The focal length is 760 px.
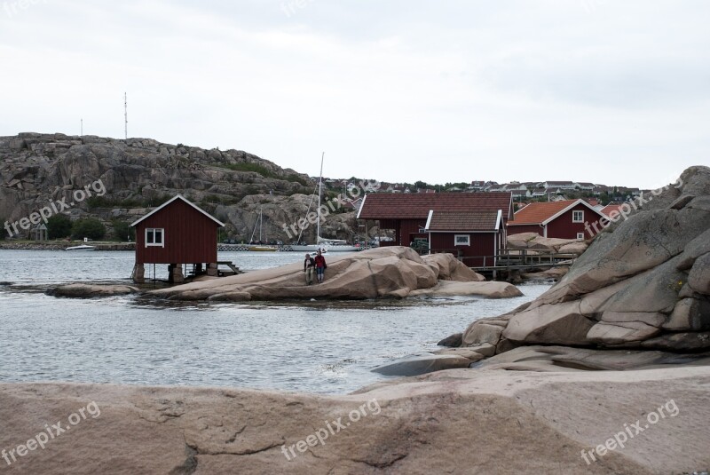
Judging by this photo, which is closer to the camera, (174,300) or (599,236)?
(599,236)

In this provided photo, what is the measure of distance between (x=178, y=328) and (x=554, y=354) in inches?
653

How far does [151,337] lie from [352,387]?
1178 centimetres

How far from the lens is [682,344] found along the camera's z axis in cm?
1401

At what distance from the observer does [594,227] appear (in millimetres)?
72688

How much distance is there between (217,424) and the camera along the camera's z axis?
24.7ft

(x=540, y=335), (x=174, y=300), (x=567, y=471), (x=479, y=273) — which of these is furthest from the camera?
(x=479, y=273)

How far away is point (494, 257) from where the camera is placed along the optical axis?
2181 inches

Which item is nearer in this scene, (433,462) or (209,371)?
(433,462)

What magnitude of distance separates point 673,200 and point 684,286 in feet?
16.9

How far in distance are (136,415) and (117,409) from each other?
0.72 ft

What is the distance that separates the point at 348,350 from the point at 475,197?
132ft

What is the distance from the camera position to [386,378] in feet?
54.6

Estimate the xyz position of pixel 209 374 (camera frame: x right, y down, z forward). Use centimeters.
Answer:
(-353, 332, 1850)

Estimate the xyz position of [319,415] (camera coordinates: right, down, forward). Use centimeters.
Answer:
(-37, 181, 775)

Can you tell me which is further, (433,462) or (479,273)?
(479,273)

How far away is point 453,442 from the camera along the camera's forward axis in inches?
287

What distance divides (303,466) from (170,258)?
43027 mm

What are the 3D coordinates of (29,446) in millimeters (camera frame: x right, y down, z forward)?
(-3125, 2004, 7312)

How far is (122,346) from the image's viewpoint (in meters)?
23.8

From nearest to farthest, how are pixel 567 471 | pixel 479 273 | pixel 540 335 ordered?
1. pixel 567 471
2. pixel 540 335
3. pixel 479 273

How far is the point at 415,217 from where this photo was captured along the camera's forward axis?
58906 mm

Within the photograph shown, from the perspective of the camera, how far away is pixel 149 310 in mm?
34719
